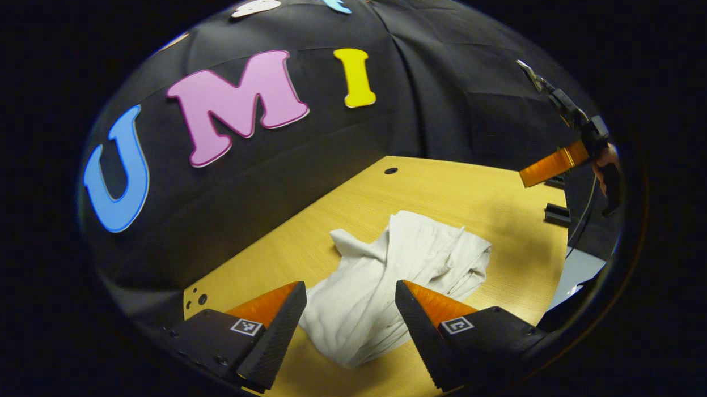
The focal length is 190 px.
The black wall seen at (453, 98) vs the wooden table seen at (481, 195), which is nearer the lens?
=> The wooden table sits closer.
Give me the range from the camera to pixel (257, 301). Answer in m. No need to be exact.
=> About 0.09 m from the camera.
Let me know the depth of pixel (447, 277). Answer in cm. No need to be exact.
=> Its depth is about 24 cm.
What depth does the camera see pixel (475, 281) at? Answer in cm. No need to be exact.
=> It's roughly 22 cm from the lens.
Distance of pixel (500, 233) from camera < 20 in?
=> Yes.
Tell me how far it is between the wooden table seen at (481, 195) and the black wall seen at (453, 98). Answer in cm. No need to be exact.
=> Somewhere around 58 cm.
